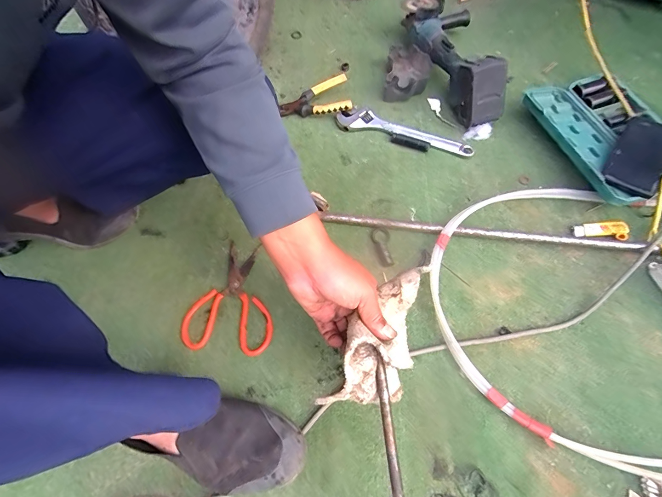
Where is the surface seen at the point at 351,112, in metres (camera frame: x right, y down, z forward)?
(0.045, -0.298, 0.742)

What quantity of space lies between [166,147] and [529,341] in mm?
592

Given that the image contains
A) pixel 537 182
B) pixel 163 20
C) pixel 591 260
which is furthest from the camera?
pixel 537 182

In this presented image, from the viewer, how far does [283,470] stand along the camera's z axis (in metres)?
0.415

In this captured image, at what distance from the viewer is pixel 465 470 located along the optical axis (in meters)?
0.443

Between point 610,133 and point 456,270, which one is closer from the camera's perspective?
point 456,270

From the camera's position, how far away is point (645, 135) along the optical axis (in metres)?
0.629

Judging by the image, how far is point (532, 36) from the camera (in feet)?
2.806

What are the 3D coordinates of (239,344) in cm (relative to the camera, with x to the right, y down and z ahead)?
(-14.4, 15.0, 53.1)

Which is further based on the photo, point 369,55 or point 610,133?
point 369,55

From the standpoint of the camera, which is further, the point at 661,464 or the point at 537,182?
the point at 537,182

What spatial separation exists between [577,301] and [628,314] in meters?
0.067

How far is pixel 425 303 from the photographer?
54.8 centimetres

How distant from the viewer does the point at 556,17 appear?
936 millimetres

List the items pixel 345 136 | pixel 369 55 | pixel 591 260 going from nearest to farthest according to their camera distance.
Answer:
pixel 591 260, pixel 345 136, pixel 369 55

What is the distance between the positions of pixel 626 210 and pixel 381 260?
1.442 ft

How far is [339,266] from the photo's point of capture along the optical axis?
354mm

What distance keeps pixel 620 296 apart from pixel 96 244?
87.5 centimetres

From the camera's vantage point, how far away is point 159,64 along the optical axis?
31.8cm

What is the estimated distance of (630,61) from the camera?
82.3cm

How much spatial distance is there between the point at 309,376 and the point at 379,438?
0.415 ft

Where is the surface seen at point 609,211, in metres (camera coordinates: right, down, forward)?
(0.494, -0.066, 0.601)

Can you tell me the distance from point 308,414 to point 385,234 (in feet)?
1.027
